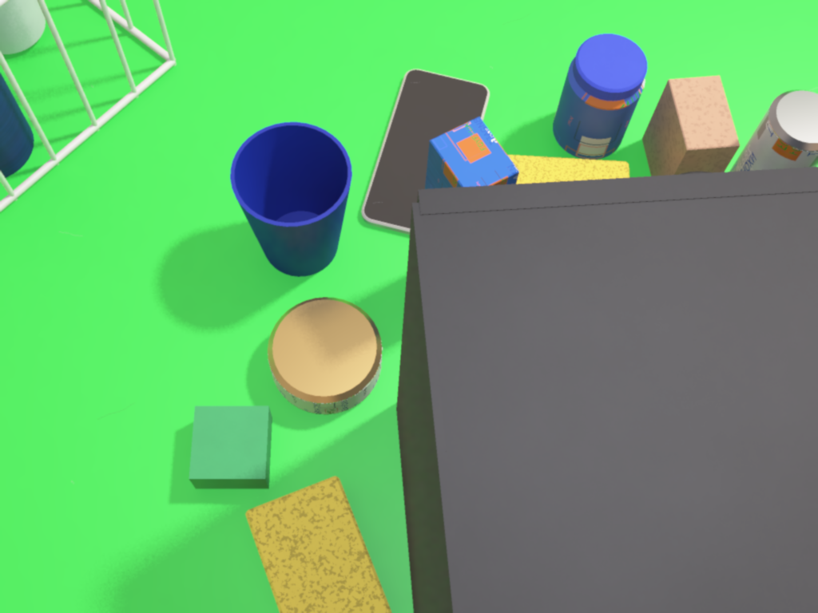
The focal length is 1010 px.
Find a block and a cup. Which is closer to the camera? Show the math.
Block: at (231, 447), depth: about 72.0 cm
Cup: at (293, 191), depth: about 80.4 cm
Compare the depths: 72.0 < 80.4
Closer to the camera: block
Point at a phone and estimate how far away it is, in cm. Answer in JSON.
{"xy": [409, 138], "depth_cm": 85.4}
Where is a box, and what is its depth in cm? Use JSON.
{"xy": [691, 128], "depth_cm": 77.5}
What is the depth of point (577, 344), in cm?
45.1
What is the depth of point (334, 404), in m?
0.737
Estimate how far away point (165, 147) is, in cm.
85.2
